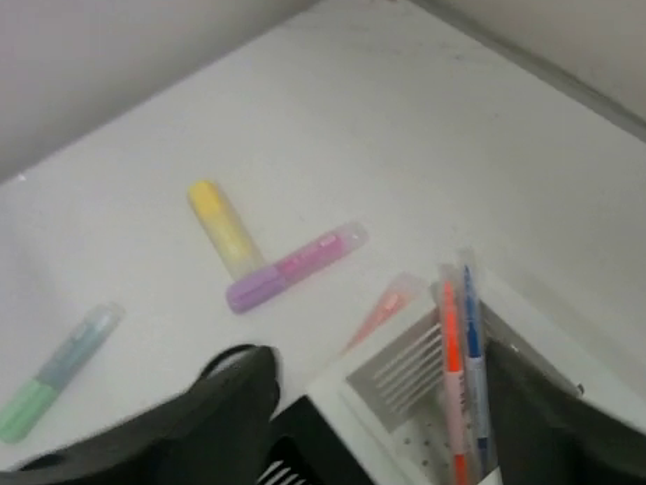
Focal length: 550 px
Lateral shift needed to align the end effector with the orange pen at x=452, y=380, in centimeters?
Right 3.1 cm
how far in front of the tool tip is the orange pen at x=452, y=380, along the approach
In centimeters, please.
Approx. 5.6 cm
